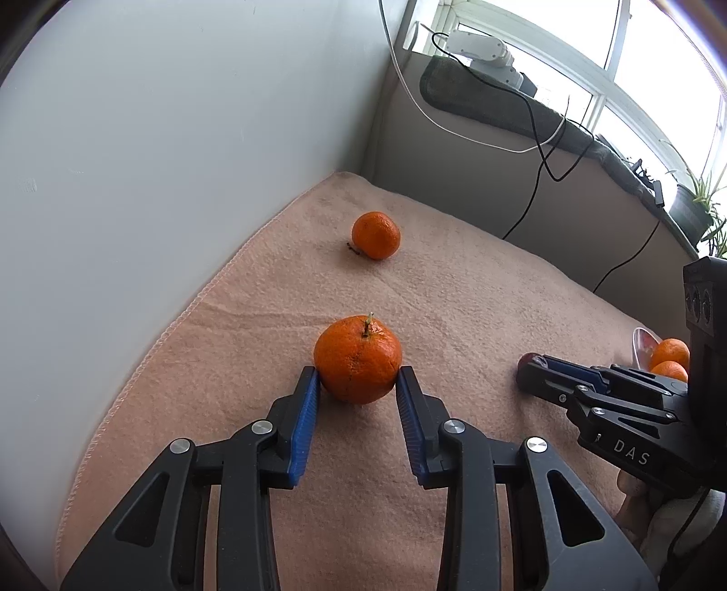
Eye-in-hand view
the peach cloth @ (x=455, y=296) camera depth (millimeters): 201
point-to-point distance the peach cloth @ (x=455, y=296)–the stemmed tangerine @ (x=358, y=364) (millimeters): 120
camera proximity the stemmed tangerine @ (x=358, y=364) vs the spot at (x=317, y=129): stemmed tangerine @ (x=358, y=364)
camera-to-spot at (x=329, y=306) distance (millimeters): 166
the spot at (x=370, y=539) camera depth (millimeters): 84
